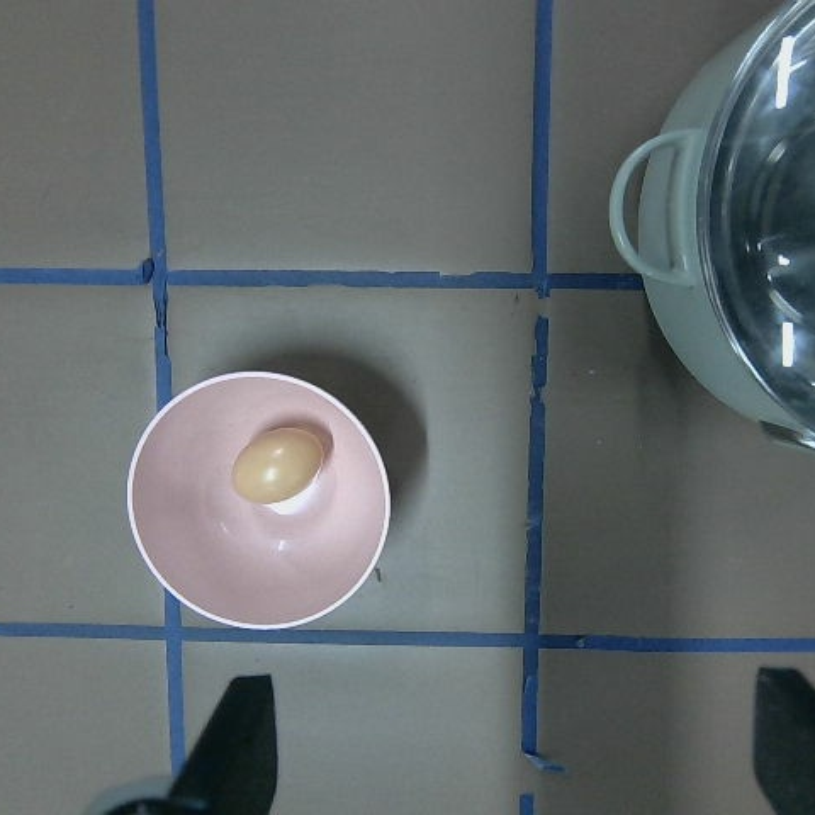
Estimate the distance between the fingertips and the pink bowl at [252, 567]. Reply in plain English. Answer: The pink bowl is 36 cm away.
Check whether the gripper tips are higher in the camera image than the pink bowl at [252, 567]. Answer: No.
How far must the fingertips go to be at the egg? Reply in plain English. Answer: The gap is 33 cm.
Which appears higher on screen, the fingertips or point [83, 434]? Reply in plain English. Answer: In the image, point [83, 434] appears higher than the fingertips.
